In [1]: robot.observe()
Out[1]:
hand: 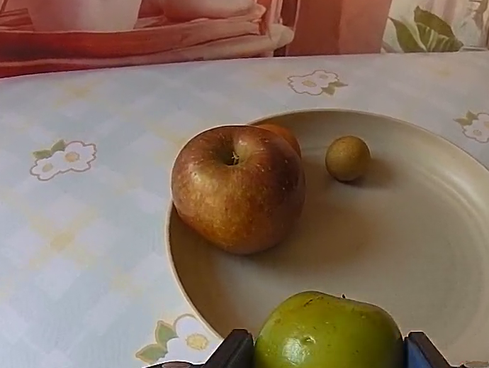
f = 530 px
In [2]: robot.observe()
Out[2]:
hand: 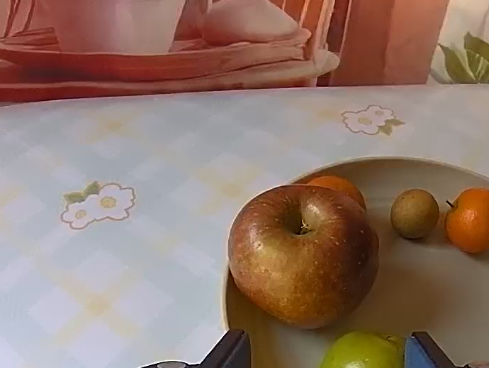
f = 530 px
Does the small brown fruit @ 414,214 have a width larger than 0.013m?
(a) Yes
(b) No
a
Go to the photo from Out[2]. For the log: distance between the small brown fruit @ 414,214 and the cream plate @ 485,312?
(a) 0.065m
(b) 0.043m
a
